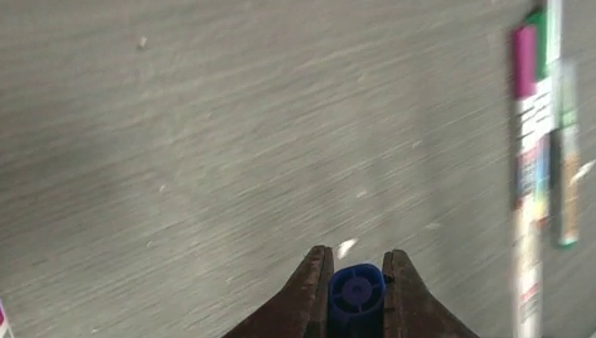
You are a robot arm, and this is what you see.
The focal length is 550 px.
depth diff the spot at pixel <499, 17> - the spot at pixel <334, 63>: 6cm
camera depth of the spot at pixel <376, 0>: 26cm
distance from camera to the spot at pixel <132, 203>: 20cm
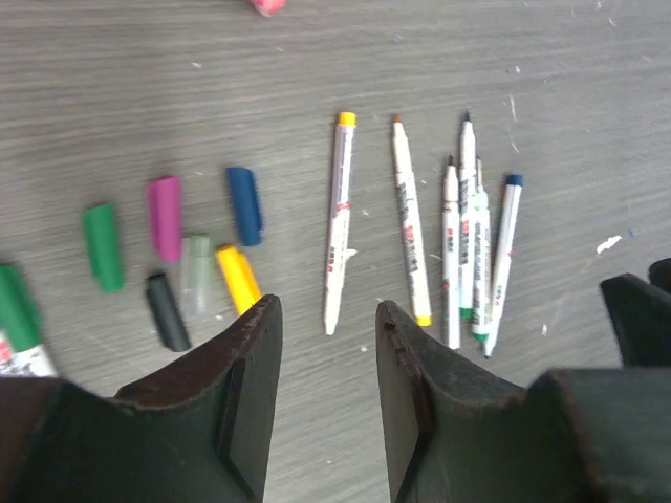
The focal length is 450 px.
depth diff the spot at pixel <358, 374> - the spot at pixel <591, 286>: -8cm
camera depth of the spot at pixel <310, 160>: 25cm
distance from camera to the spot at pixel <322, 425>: 29cm
